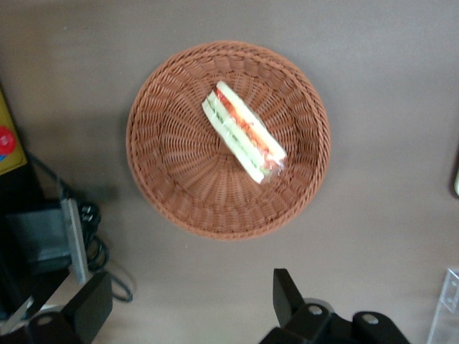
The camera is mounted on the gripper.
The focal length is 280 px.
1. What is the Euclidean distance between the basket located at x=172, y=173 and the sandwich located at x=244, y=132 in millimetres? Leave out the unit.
165
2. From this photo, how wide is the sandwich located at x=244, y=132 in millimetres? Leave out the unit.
52
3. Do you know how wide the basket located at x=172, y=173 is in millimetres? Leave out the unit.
289
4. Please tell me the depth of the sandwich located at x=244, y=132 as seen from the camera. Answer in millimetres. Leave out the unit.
349
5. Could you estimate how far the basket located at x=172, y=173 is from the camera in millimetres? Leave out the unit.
458
